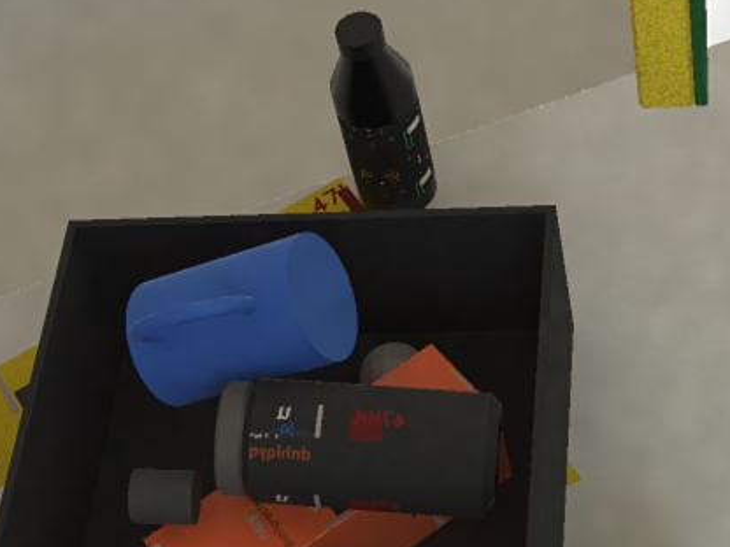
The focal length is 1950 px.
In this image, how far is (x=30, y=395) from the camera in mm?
1126

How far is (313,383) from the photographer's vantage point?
3.554 ft

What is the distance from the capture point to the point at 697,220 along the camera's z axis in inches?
50.15

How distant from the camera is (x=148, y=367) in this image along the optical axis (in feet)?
3.636

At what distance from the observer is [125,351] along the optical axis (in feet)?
4.214

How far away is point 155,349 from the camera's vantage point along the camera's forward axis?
3.620 feet

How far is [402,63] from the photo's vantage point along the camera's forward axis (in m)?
1.240

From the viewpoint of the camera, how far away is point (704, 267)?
4.099ft
